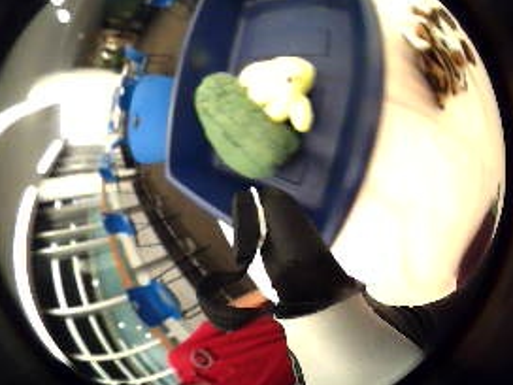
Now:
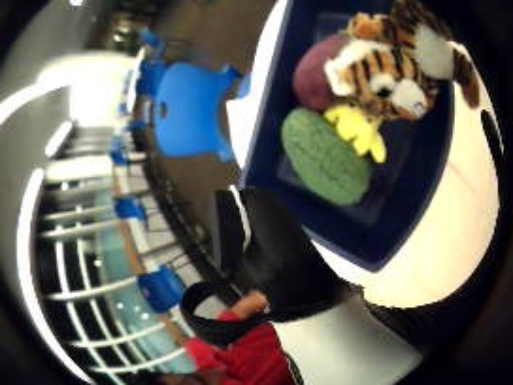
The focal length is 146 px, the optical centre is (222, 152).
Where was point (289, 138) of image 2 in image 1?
[200, 111]
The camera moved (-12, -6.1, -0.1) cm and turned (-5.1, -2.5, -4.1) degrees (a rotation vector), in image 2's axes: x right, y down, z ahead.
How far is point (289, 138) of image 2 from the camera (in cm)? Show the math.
Match in image 1: (200, 111)
Lens distortion: small
With the camera's turn undone = (200, 111) rotated by (5.1, 2.5, 4.1) degrees = (209, 96)
Parallax in x = 209 - 289 = -80 px
Pixels from centre = 209 - 222 = -13 px
Depth = (focal length * move right - pixels from centre * move ahead) / parallax = (146 * (-12) - (-13) * (-0.1)) / (-80) = (-1752 - 1.3) / (-80) = -1753.3 / (-80) = 21.9 cm
